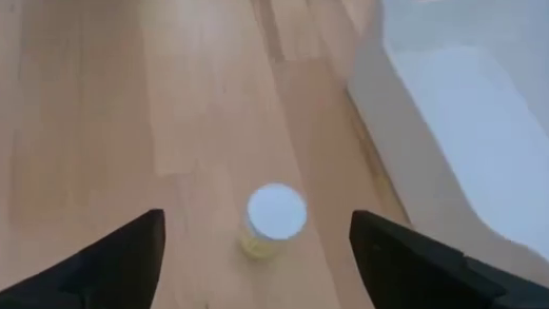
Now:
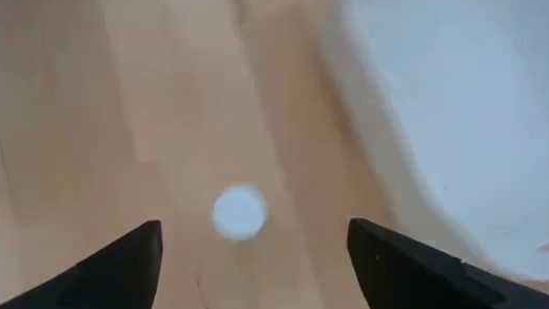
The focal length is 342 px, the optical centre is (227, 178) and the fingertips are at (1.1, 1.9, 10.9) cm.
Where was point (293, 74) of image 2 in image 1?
[322, 111]
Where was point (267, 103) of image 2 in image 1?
[295, 134]
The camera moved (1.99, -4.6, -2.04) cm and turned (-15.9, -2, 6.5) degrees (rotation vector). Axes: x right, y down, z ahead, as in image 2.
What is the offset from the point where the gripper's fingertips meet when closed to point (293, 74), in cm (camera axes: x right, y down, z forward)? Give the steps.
Same point in image 1: (322, 111)
Lens distortion: small
Without the rotation = (322, 111) rotated by (15.9, 2, -6.5) degrees = (331, -10)
Shift in y = -10 - 74 = -84 px
Pixels from centre = -10 - 178 = -188 px
Depth = (focal length * move down - pixels from centre * move ahead) / shift = (342 * (-4.6) - (-188) * (-2.04)) / (-84) = (-1573.2 - 383.52) / (-84) = -1956.72 / (-84) = 23.3 cm
Right of the camera = (x - centre x) * depth / focal length = (293 - 227) * 23.3 / 342 = 4.5 cm
Down from the camera = (y - centre y) * depth / focal length = (74 - 178) * 23.3 / 342 = -7.1 cm
Offset = (right, down, depth) - fingertips = (4.5, -7.1, 23.3) - (1.1, 1.9, 10.9) = (3.4, -9.0, 12.4) cm
Between the fingers? no
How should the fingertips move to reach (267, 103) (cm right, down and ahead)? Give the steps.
Same point in image 1: (295, 134)
Lens distortion: small
Without the rotation = (295, 134) rotated by (15.9, 2, -6.5) degrees = (302, 21)
Shift in y = 21 - 103 = -82 px
Pixels from centre = 21 - 178 = -157 px
Depth = (focal length * move down - pixels from centre * move ahead) / shift = (342 * (-4.6) - (-157) * (-2.04)) / (-82) = (-1573.2 - 320.28) / (-82) = -1893.48 / (-82) = 23.1 cm
Right of the camera = (x - centre x) * depth / focal length = (267 - 227) * 23.1 / 342 = 2.7 cm
Down from the camera = (y - centre y) * depth / focal length = (103 - 178) * 23.1 / 342 = -5.1 cm
Offset = (right, down, depth) - fingertips = (2.7, -5.1, 23.1) - (1.1, 1.9, 10.9) = (1.6, -7.0, 12.2) cm
Between the fingers? no
